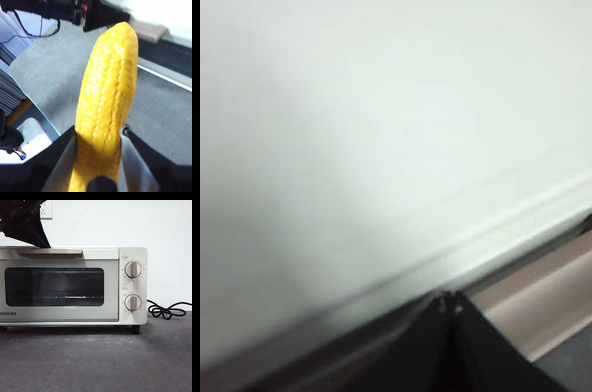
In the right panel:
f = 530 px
1. Which way to the beige handle at pixel column 581, row 285 from the tool tip, left or right?
Right.
2. Give the along-axis distance from the fingertip plane to the beige handle at pixel column 581, row 285.
Roughly 2.9 centimeters.
